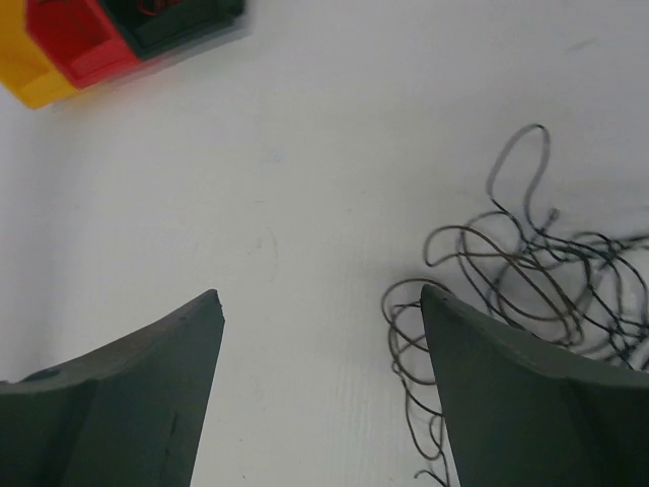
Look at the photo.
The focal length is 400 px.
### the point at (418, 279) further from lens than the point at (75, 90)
no

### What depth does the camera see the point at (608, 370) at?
around 7.2cm

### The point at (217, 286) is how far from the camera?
around 34.5cm

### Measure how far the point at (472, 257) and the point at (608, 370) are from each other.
around 16.4cm

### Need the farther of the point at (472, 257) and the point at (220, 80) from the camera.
the point at (220, 80)

